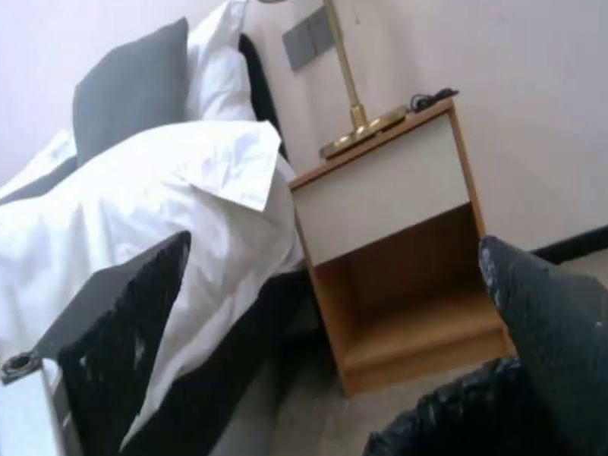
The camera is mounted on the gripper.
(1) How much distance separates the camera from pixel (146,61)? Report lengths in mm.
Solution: 887
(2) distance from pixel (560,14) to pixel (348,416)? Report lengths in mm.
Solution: 883
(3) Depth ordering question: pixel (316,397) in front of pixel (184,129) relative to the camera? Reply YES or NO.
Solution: NO
